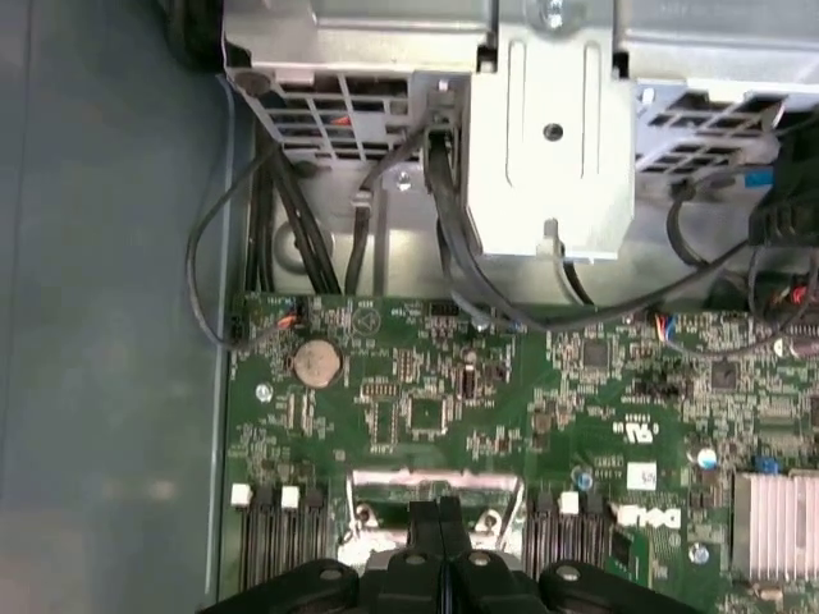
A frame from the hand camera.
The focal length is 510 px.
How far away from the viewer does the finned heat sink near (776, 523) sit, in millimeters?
214 mm
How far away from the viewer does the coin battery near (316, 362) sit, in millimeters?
219 mm
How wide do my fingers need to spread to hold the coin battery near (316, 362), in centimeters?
2.1 cm
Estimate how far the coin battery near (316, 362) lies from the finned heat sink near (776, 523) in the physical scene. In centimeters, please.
20.8 cm
